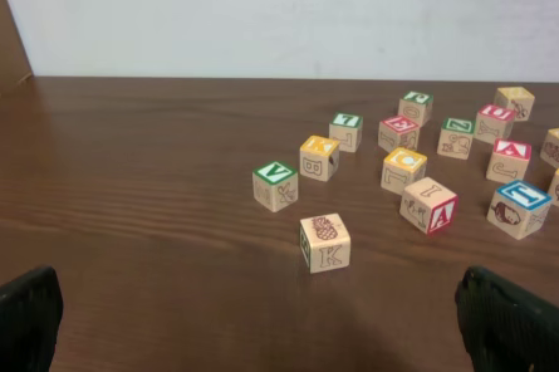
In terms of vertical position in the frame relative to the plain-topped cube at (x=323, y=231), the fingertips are further down.
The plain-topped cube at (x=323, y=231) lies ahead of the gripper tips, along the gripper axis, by 170mm.
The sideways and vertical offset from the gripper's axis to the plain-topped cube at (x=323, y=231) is 50mm to the right and 115mm down.
